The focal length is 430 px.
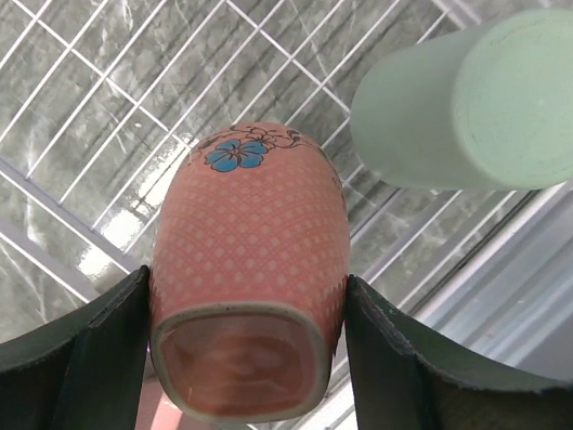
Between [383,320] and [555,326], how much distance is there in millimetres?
323

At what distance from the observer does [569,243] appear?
0.34 metres

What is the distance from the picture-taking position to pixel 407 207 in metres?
0.33

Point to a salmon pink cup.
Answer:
(250,255)

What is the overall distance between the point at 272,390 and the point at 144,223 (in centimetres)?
23.3

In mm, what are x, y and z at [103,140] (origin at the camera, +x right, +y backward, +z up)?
(-137, -313, 56)

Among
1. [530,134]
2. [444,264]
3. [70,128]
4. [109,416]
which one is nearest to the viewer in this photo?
[109,416]

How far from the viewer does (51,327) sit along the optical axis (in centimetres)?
9.2

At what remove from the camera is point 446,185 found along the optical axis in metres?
0.19

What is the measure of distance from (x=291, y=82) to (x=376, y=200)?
0.11 metres

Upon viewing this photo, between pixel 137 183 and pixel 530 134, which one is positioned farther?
pixel 137 183

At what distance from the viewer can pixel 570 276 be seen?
0.34 meters

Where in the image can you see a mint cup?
(487, 101)

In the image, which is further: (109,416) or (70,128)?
(70,128)

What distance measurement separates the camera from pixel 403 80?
199mm

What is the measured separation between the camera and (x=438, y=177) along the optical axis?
0.19 metres

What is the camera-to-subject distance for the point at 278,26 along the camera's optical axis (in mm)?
307

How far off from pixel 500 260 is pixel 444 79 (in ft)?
0.76

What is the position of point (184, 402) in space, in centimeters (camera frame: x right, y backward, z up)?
(-3.0, -11.9, -5.4)
